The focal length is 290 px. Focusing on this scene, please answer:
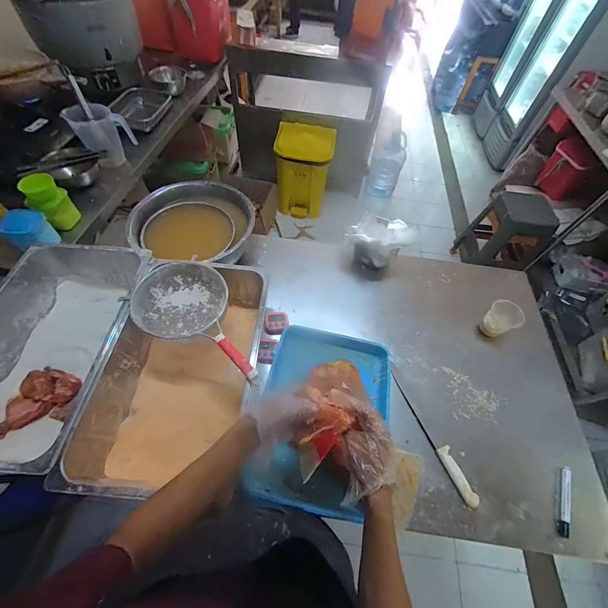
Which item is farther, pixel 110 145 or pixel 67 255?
pixel 110 145

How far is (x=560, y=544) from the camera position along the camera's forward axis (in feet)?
2.008

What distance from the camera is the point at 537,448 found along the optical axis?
72.1 centimetres

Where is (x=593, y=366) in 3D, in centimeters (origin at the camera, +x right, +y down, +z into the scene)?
(152.1, 32.8, 151.8)

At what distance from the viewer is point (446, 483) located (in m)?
0.657

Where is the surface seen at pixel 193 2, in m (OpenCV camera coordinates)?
(-0.582, -1.593, 1.529)

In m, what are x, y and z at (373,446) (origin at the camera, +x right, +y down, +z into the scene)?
(0.108, 0.222, 0.451)

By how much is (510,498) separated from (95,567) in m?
0.855

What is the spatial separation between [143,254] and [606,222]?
8.400 ft

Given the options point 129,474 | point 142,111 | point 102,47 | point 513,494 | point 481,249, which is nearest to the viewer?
point 129,474

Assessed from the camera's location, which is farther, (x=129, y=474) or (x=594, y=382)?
(x=594, y=382)

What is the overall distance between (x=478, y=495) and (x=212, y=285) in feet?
2.682

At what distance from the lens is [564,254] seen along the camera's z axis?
6.006 feet

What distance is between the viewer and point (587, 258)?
1893mm

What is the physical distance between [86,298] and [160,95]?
125.0 centimetres

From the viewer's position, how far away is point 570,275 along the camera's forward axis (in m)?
1.813

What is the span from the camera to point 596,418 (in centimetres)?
141.0

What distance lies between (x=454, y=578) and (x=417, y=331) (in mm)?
1104

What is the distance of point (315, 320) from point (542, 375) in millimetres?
653

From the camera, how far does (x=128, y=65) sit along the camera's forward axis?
1414mm

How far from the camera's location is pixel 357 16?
5.544 ft

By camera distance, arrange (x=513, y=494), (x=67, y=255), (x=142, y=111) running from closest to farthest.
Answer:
(x=513, y=494)
(x=67, y=255)
(x=142, y=111)

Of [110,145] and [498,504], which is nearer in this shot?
[498,504]
